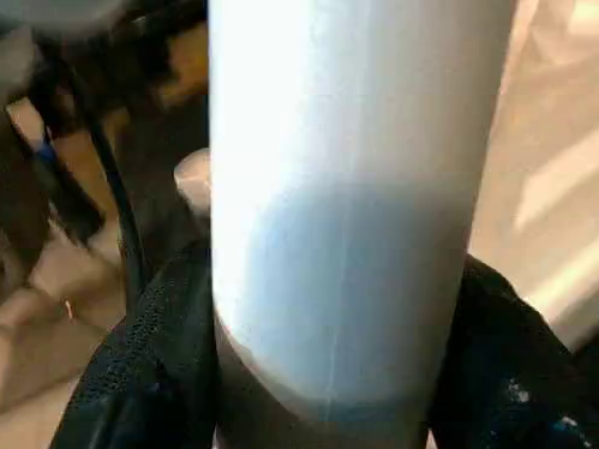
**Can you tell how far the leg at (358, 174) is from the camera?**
5.8 centimetres.

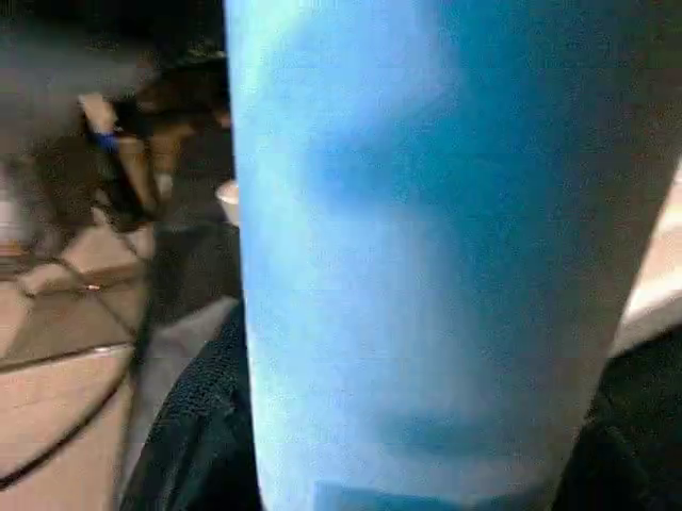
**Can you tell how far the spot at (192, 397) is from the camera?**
6.4 centimetres.

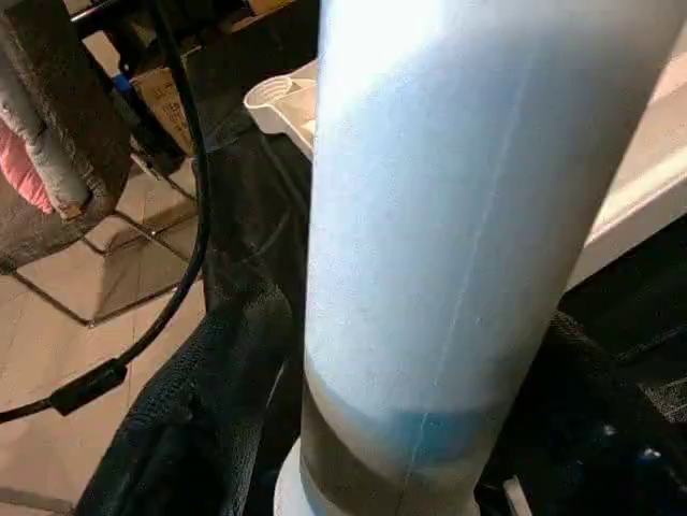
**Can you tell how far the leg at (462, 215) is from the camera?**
5.2 centimetres.

